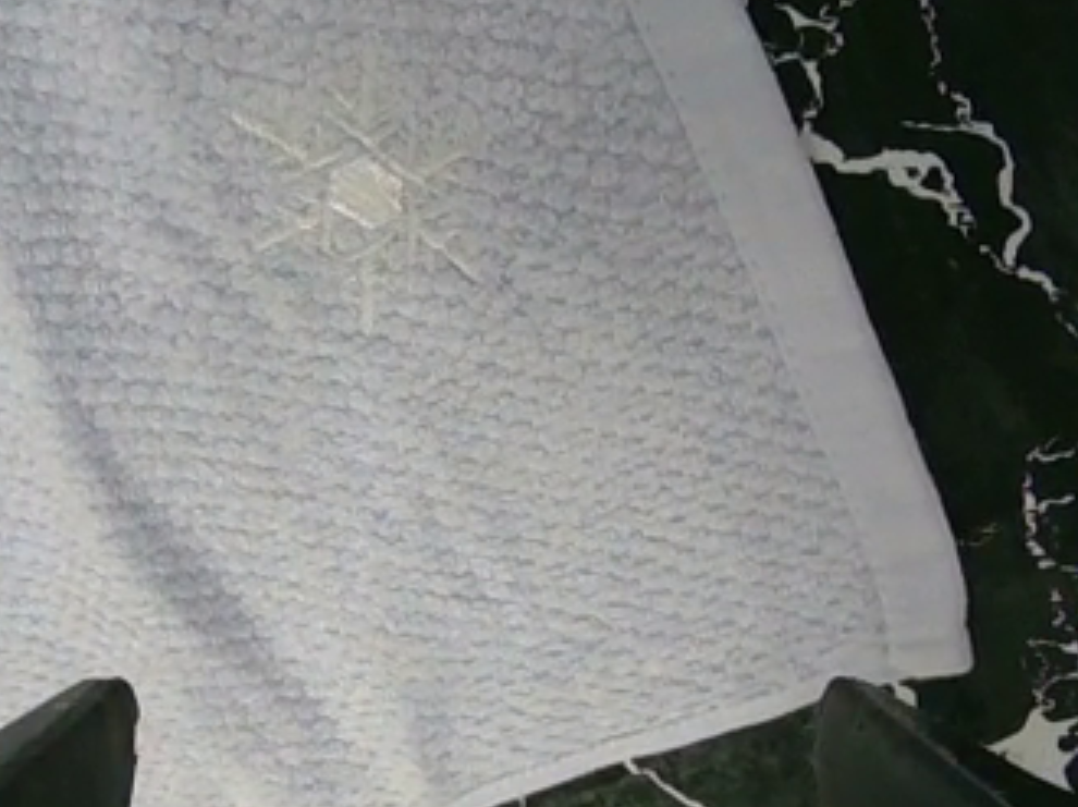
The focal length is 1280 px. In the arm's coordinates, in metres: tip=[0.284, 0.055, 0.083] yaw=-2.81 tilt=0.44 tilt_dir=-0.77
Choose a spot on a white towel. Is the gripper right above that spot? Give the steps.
White towel: at (187, 220)
Spot straight below the gripper: (568, 455)
Offset right in the image ≈ -0.062 m
Offset up in the image ≈ 0.037 m
Image right, in the arm's axes = (cos(yaw), sin(yaw)) = (cos(-2.81), sin(-2.81)) = (-0.946, -0.326)
Image up, in the arm's axes = (-sin(yaw), cos(yaw)) = (0.326, -0.946)
Move = offset right · image right + offset up · image up = -0.062 · (-0.946, -0.326) + 0.037 · (0.326, -0.946) = (0.071, -0.015) m
Goal = tip + move = (0.284, 0.055) + (0.071, -0.015) = (0.355, 0.040) m
Length of the move = √(0.071² + (-0.015)²) = 0.073 m
Lined up (within 0.02 m)? 0.073 ≥ 0.02, so no
